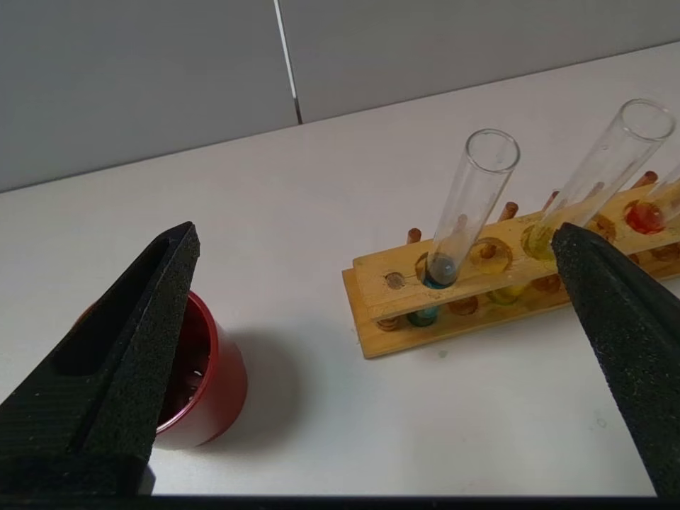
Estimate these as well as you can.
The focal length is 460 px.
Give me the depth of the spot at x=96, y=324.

8.6 cm.

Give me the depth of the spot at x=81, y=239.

37.4 cm.

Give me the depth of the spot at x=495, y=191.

17.0 cm.

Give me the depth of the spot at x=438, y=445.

28.6 cm.

